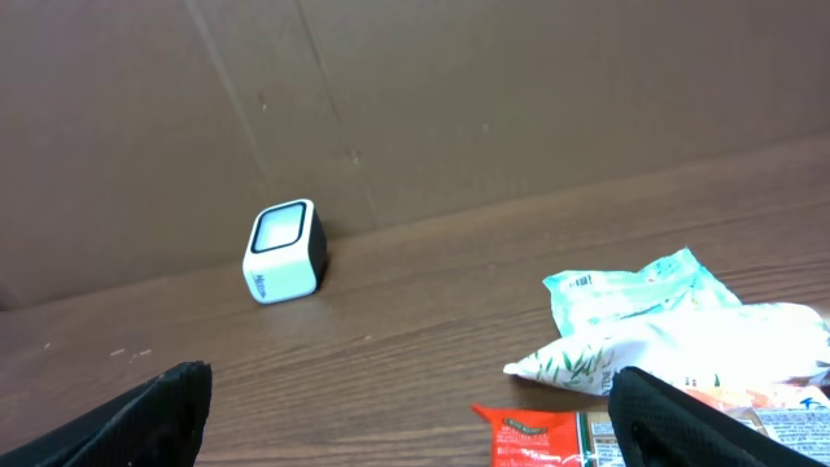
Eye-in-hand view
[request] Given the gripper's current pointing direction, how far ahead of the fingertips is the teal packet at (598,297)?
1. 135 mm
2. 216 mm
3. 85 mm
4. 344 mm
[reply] 2
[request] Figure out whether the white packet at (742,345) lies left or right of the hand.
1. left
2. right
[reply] 2
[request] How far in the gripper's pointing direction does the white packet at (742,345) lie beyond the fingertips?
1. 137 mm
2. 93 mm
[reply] 1
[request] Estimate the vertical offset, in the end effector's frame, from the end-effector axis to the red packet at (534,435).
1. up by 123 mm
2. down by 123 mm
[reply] 2
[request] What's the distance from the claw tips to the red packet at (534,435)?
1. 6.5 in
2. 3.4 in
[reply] 1
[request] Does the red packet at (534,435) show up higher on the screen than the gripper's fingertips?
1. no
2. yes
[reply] 1
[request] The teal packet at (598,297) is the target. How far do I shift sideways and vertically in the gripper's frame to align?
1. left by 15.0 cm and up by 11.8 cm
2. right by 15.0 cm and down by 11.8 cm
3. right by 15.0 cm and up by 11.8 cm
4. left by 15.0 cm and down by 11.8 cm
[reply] 2
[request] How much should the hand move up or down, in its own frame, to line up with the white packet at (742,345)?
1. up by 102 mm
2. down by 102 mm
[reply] 2
